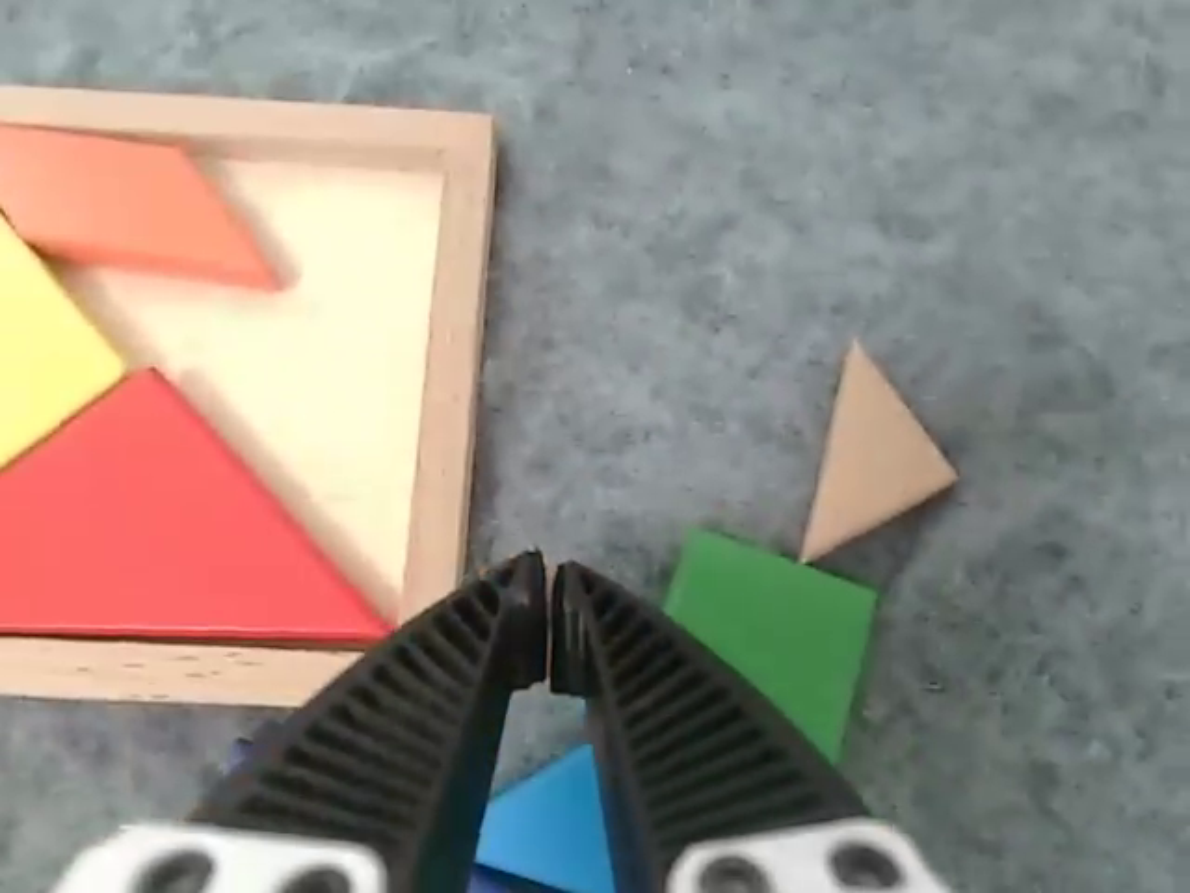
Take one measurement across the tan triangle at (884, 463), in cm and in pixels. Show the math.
Real size: about 2.5 cm
Edges: (824, 450), (956, 480)
Size in pixels = sqrt((956 - 824)^2 + (480 - 450)^2) = 135 px
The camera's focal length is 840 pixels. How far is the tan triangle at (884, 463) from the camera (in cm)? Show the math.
Depth = focal length * real size / size in pixels = 840 * 2.5 / 135 = 15.6 cm
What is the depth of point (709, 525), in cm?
16.4
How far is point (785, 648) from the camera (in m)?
0.148
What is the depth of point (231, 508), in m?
0.152
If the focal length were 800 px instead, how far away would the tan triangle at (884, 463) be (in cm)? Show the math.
Depth = focal length * real size / size in pixels = 800 * 2.5 / 135 = 14.8 cm
